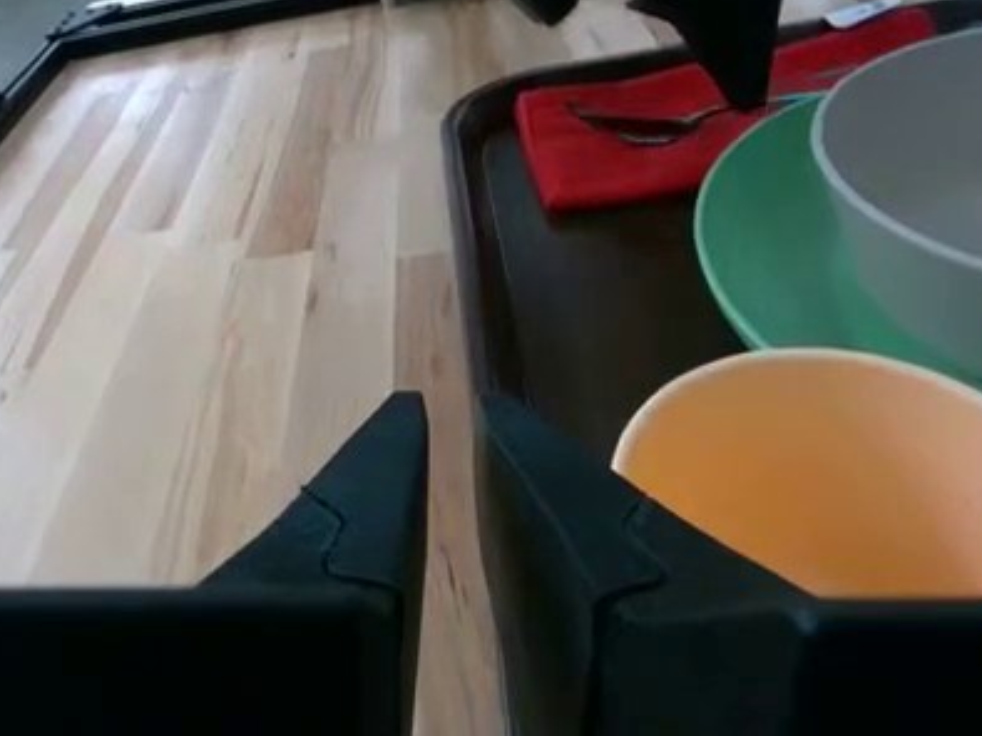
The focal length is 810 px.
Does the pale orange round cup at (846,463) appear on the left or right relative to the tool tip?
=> Right, judging by the image.
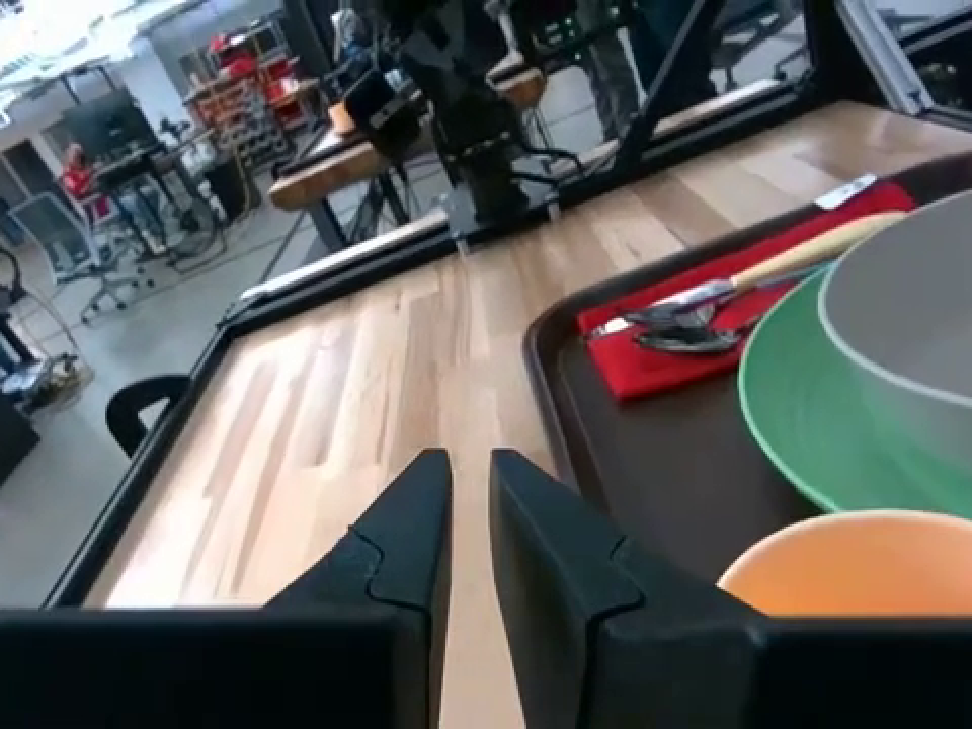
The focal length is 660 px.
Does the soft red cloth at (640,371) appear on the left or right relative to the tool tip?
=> Right, judging by the image.
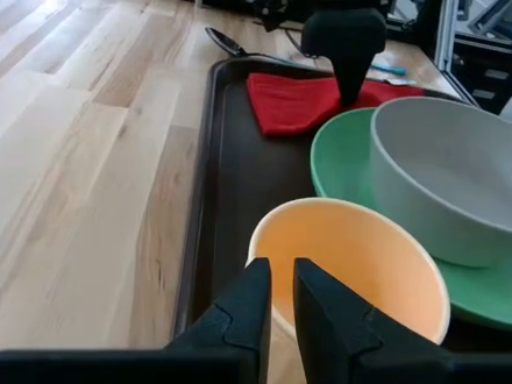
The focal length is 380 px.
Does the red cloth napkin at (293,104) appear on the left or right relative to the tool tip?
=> Right, judging by the image.
